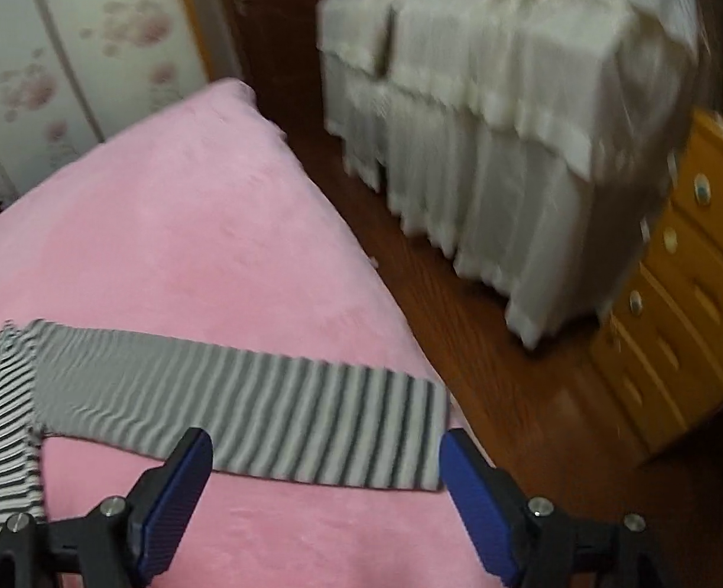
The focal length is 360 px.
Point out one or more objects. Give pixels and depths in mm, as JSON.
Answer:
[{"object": "sleeve", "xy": [265, 407], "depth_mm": 303}, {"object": "cuff", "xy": [428, 430], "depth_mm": 286}]

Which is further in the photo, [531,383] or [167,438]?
[531,383]

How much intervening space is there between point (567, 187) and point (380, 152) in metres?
0.81

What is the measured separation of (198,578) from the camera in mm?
203

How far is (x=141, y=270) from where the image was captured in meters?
0.46

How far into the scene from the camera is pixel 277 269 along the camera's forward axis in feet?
1.37

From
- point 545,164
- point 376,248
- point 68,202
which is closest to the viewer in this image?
point 545,164

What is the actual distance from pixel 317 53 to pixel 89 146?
179.2 cm

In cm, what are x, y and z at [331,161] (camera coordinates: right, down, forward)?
(-13.6, -66.4, 172.3)

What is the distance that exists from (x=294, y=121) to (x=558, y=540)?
2.52m

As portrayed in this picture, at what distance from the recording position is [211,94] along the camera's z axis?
1.11 m

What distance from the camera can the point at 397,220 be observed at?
135.1 cm

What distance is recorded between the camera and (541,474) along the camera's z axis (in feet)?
2.34

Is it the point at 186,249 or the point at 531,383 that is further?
the point at 531,383

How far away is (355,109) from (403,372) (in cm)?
124.8

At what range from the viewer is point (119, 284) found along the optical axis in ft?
1.47

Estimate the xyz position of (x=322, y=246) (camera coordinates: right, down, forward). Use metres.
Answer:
(-0.047, -0.058, 0.440)

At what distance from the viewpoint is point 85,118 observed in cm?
145.3
